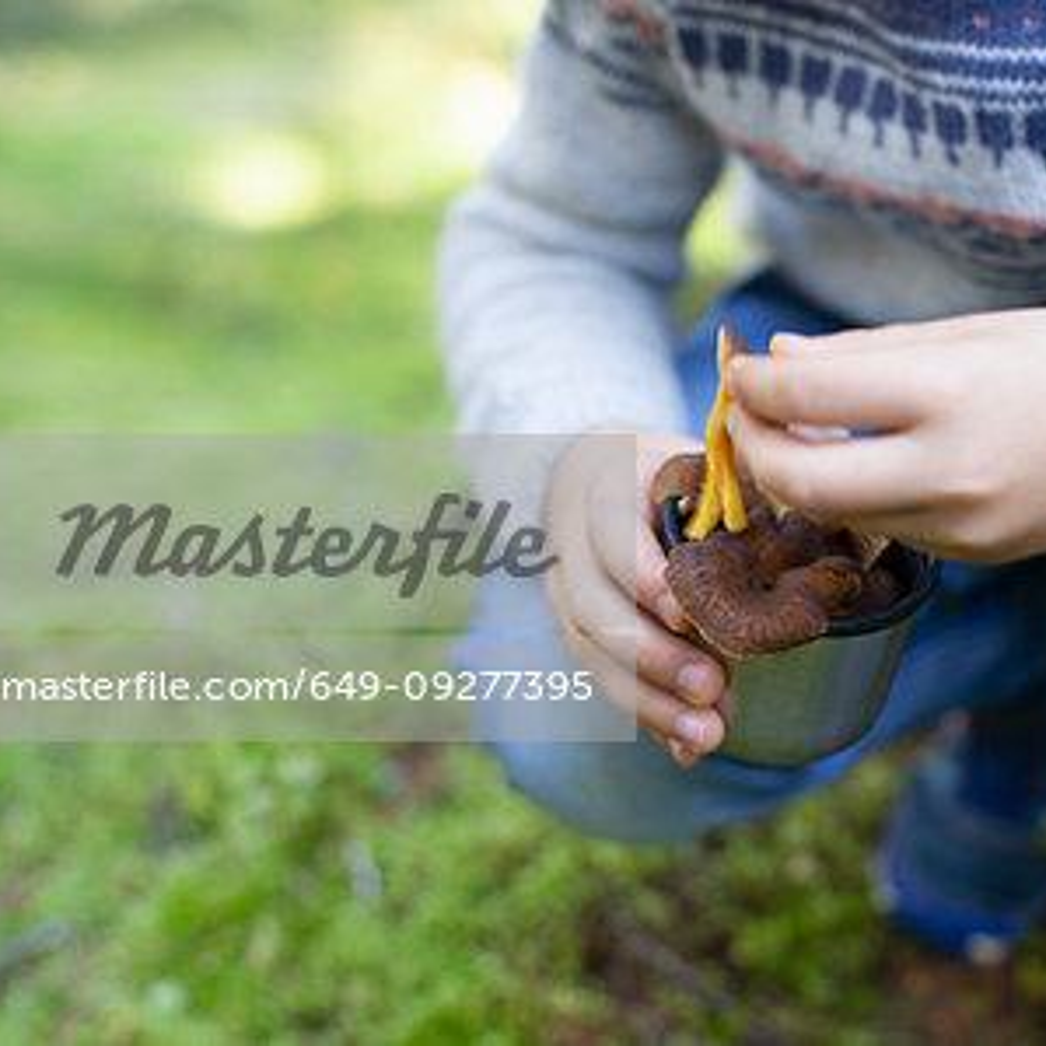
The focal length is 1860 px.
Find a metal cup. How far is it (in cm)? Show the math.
Location: (820, 673)
Endpoints: (725, 753), (935, 571)
Span in pixels = sqrt((935 - 725)^2 + (753 - 571)^2) = 278 px
Physical span ≈ 8.4 cm
Depth = focal length * physical span / span in pixels = 1860 * 8.4 / 278 = 56.2 cm
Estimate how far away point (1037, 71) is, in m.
0.59
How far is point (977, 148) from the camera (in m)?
0.61
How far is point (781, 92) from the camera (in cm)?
65.3
